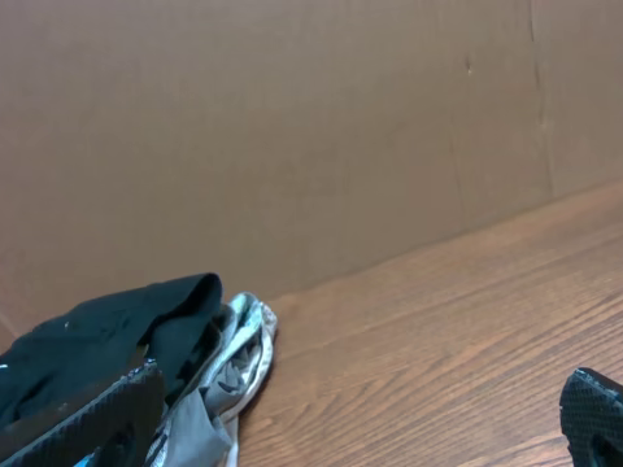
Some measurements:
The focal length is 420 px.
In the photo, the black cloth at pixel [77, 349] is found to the left of the gripper.
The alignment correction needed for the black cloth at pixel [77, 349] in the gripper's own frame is 25.3 cm to the left and 18.0 cm down.
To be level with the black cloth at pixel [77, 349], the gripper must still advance 21.3 cm.
